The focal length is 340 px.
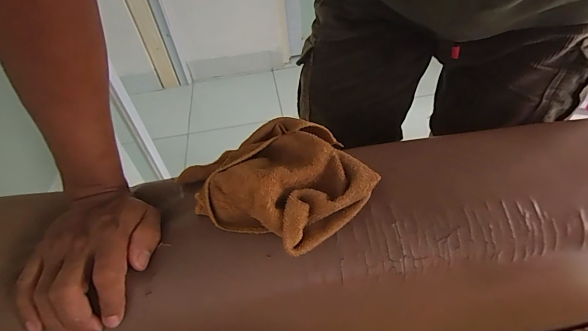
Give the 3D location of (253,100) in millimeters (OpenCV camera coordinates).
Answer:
(-217, -352, 1820)

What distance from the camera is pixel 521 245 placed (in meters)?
0.29

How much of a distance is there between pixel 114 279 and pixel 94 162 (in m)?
0.12

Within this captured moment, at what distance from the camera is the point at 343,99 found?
492 mm

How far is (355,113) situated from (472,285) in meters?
0.30

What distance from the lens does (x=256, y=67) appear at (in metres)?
1.78

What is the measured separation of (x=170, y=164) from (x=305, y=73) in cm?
93.8

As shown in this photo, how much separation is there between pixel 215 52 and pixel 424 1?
143.9cm

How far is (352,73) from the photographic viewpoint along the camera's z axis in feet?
1.56

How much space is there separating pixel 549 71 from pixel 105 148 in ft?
1.67

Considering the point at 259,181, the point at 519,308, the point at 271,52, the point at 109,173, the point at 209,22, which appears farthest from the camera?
the point at 271,52

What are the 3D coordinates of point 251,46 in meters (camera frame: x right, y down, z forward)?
(-0.220, -0.613, 1.733)

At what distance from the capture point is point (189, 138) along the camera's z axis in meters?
1.40

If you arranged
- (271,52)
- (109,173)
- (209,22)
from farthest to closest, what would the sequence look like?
(271,52)
(209,22)
(109,173)

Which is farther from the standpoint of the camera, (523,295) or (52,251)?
(523,295)

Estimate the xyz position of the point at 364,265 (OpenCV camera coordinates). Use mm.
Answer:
(59, 83, 281)

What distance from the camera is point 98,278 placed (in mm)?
255

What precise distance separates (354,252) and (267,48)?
164.2 centimetres

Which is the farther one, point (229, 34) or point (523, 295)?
point (229, 34)

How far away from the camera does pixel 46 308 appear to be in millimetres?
249

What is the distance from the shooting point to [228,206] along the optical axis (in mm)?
290

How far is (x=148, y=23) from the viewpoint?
1.43 metres

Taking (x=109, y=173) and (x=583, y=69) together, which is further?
(x=583, y=69)
